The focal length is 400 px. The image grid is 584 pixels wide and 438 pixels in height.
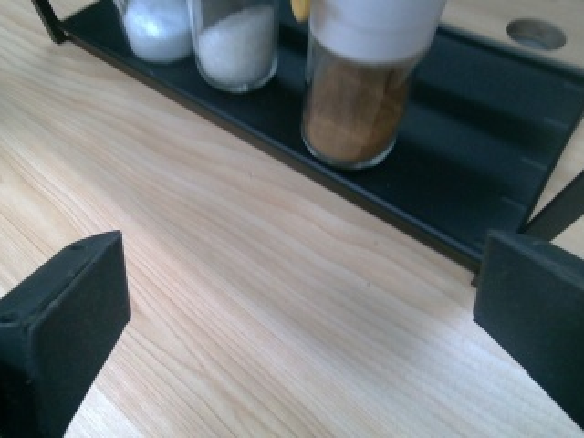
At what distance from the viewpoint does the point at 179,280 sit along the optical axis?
222 mm

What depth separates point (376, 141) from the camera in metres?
0.228

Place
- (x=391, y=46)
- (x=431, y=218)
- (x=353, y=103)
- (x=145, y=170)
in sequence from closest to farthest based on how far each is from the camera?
1. (x=391, y=46)
2. (x=353, y=103)
3. (x=431, y=218)
4. (x=145, y=170)

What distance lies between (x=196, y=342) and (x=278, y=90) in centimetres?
18.7

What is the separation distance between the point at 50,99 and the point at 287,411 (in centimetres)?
28.7

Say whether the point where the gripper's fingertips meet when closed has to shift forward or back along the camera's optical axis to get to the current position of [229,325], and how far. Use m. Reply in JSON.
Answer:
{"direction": "forward", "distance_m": 0.097}

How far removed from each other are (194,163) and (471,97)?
20.6 cm

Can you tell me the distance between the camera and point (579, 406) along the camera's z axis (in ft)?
0.234

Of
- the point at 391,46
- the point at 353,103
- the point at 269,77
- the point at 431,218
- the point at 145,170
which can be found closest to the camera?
the point at 391,46

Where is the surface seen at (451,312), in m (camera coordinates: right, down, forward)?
(0.086, 0.051, 0.221)

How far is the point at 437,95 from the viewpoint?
0.298 metres

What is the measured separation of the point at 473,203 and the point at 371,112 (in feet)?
0.292

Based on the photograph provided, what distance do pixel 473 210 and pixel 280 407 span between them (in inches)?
6.13

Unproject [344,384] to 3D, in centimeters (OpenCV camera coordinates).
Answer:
(2.5, 8.2, 19.7)

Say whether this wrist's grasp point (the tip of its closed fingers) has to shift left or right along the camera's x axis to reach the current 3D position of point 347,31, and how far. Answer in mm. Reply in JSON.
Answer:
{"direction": "right", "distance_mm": 24}

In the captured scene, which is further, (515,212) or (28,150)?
(28,150)

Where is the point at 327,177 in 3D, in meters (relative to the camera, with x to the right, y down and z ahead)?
(0.022, -0.026, 0.249)

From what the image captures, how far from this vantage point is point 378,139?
22.6 cm

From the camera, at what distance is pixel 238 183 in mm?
261

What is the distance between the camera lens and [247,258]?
0.760ft

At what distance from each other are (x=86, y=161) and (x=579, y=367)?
28.1cm

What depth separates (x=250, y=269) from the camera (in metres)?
0.228

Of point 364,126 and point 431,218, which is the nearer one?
point 364,126

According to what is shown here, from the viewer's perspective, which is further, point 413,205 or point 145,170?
point 145,170

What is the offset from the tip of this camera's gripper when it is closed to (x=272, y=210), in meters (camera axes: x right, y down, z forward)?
(-0.013, -0.014, 0.138)

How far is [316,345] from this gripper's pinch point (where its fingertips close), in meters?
0.111

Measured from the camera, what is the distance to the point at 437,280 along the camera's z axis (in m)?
0.231
